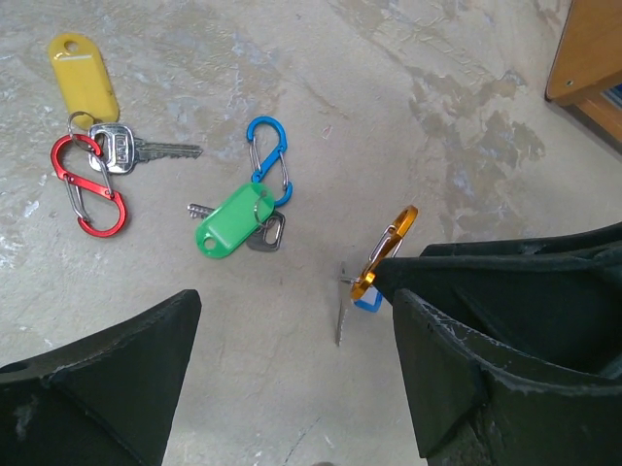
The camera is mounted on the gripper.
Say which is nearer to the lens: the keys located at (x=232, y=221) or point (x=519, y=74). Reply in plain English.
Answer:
Between the keys located at (x=232, y=221) and point (x=519, y=74), the one more in the foreground is the keys located at (x=232, y=221).
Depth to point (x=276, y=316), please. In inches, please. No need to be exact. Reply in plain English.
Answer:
Point (x=276, y=316) sits 8 in from the camera.
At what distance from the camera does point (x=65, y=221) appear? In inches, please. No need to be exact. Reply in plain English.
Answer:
Point (x=65, y=221) has a depth from the camera of 7 in.
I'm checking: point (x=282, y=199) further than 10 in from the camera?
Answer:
no
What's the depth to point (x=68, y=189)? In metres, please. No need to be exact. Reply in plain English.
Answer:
The distance from the camera to point (x=68, y=189) is 0.17 m.
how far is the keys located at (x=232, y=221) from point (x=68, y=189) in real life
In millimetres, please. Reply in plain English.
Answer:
The vector from point (x=68, y=189) to the keys located at (x=232, y=221) has a length of 77 mm.
